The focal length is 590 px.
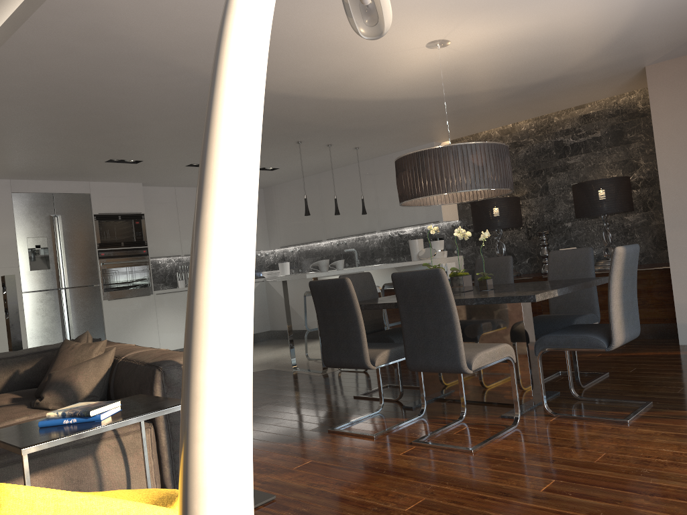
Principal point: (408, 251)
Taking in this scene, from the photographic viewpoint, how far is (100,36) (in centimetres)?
338

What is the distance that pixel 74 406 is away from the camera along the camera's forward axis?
2295 mm

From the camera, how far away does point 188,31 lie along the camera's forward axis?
3450 millimetres

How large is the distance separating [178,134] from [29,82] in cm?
182

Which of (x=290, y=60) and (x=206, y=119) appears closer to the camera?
(x=206, y=119)

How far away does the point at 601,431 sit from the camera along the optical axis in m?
3.14

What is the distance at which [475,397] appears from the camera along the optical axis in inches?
159

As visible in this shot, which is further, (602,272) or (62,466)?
(602,272)

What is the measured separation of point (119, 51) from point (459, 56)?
2.32 m

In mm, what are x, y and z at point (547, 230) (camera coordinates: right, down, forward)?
(1662, -254, 7036)

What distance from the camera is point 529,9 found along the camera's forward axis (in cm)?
371

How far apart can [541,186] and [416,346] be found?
170 inches

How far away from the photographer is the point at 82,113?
15.6ft

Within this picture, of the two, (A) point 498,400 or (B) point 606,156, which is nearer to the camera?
(A) point 498,400

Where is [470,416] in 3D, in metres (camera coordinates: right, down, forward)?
(0.39, 1.04, 3.71)

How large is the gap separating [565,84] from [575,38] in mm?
1247

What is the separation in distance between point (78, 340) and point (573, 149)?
5.29 m

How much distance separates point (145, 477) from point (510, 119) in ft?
17.6

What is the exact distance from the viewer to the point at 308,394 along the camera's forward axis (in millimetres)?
4944

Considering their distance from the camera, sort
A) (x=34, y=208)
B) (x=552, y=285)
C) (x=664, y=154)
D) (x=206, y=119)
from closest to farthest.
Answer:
(x=206, y=119) → (x=552, y=285) → (x=664, y=154) → (x=34, y=208)

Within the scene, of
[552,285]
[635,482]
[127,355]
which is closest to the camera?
[635,482]

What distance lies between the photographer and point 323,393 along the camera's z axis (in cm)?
493

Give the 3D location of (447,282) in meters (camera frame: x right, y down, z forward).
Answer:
(0.20, 0.16, 3.03)
